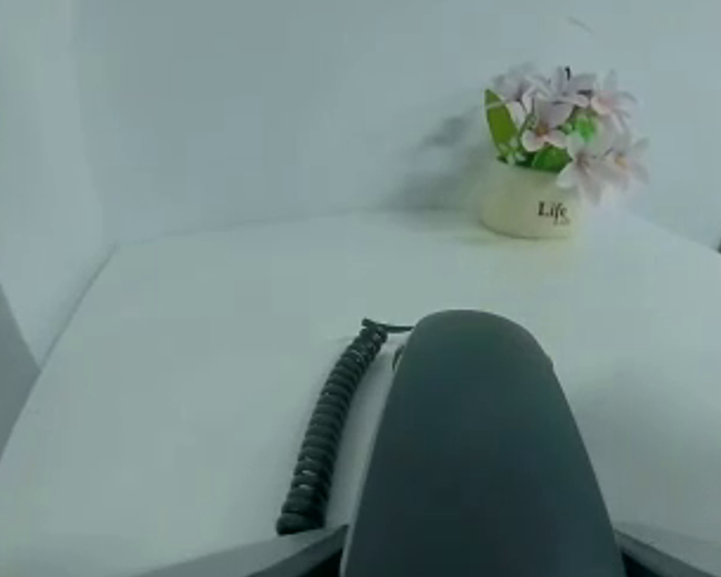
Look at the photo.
[request] Compute the depth of the flower pot in camera coordinates. [centimeters] Tell me briefly.
[reply] Around 34 cm.
[request] Checking: how far is the handset at pixel column 471, row 485 from my camera right now in centimeters? Answer in a sentence.
[reply] The handset at pixel column 471, row 485 sits about 7 cm away.
